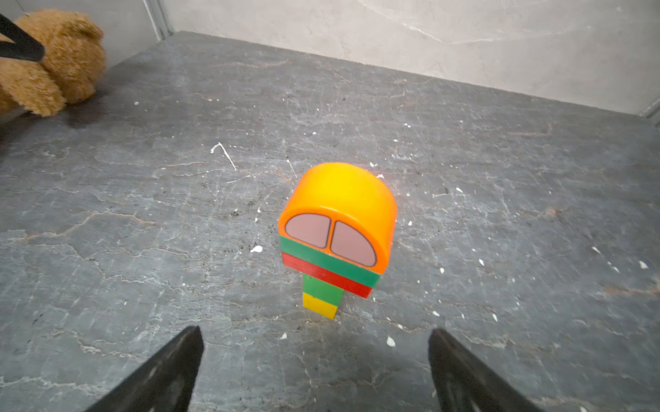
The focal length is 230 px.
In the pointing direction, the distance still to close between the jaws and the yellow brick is 8.7 cm.
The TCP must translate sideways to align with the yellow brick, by 0.7 cm right.
